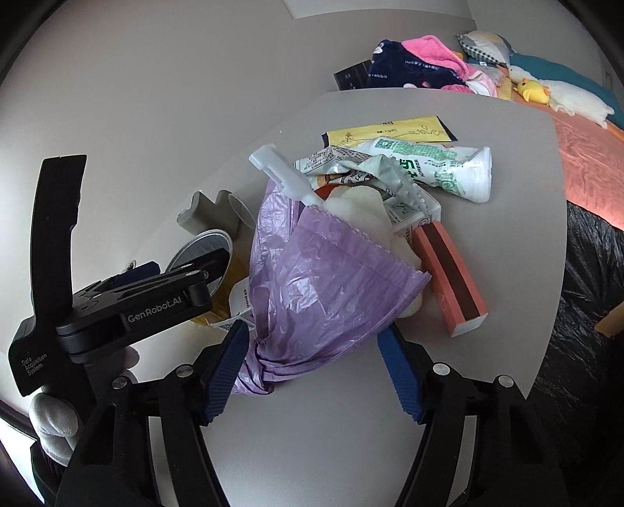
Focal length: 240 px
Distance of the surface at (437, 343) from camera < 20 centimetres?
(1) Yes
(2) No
1
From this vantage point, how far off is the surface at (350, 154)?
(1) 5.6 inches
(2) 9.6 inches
1
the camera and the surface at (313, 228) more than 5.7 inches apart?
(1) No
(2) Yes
1
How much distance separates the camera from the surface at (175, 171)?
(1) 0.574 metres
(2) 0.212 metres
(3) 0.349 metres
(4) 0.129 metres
3
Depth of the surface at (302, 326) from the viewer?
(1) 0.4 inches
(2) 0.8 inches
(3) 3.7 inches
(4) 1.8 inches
3
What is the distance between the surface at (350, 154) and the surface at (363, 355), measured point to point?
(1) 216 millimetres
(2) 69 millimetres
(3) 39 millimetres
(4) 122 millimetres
4
